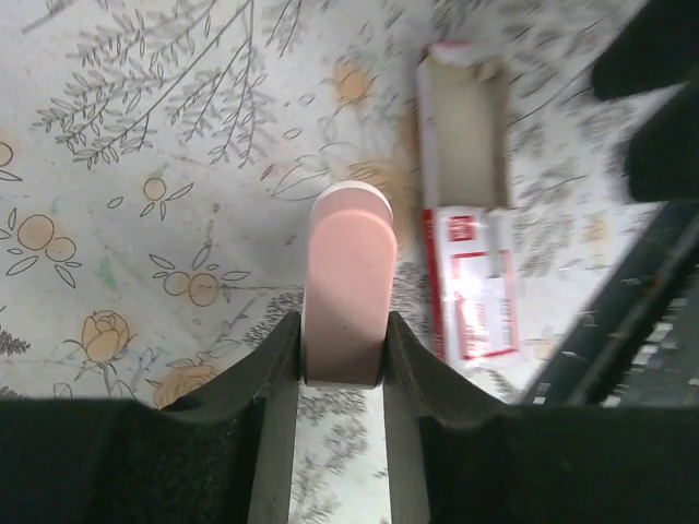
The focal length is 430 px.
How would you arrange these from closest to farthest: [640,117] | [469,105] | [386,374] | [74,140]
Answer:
[386,374]
[74,140]
[469,105]
[640,117]

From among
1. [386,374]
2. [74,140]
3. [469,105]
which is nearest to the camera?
[386,374]

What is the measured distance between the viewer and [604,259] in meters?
0.207

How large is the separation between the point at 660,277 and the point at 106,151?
0.907 feet

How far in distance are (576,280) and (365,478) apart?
0.134m

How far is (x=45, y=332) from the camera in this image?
15.1 cm

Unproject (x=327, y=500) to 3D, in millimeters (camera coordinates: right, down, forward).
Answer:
(-10, 97, 176)

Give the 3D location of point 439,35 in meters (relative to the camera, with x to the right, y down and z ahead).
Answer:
(0.039, -0.103, 0.186)

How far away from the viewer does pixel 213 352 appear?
16.5 cm

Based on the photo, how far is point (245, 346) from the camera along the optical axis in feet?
0.550

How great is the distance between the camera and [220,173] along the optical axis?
0.165 m

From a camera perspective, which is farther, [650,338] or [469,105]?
[650,338]

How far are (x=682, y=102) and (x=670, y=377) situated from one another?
0.655ft

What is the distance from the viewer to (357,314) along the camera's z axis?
110mm

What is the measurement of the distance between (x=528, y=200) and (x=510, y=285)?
46 millimetres

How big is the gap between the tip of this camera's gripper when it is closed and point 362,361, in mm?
33

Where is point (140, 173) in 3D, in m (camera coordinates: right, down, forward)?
(-0.080, -0.036, 0.158)

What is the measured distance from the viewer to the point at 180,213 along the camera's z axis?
16.2 cm

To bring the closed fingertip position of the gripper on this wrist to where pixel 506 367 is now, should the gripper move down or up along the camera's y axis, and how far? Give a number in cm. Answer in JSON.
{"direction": "down", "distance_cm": 2.7}

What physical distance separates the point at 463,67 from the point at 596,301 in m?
0.139

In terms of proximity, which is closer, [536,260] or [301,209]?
[301,209]

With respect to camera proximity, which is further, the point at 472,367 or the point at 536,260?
the point at 536,260

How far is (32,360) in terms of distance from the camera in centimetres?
15.0

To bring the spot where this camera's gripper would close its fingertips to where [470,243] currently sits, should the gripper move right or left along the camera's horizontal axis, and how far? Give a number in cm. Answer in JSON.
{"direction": "right", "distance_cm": 5.1}

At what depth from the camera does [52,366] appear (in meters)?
0.152

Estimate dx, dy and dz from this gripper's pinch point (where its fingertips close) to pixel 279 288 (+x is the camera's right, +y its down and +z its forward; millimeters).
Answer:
(-26, -10, 21)

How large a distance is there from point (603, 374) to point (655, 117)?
7.11 inches
